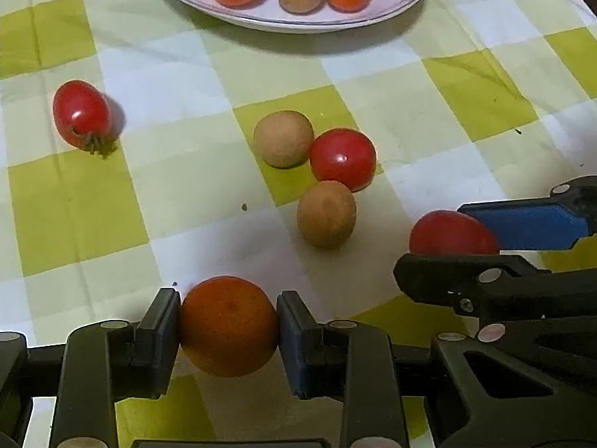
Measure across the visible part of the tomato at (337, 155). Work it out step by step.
Actual span: about 2.9 cm
Edges: (311, 147), (375, 167)
Apparent span = sqrt((375 - 311)^2 + (167 - 147)^2) = 67 px
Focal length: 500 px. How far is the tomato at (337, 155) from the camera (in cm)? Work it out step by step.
Distance = focal length * actual span / apparent span = 500 * 2.9 / 67 = 21.6 cm
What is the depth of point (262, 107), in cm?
24.5
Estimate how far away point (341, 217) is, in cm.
19.5
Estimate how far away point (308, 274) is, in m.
0.202
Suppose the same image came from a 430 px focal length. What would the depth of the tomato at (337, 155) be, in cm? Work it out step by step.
Distance = focal length * actual span / apparent span = 430 * 2.9 / 67 = 18.6 cm
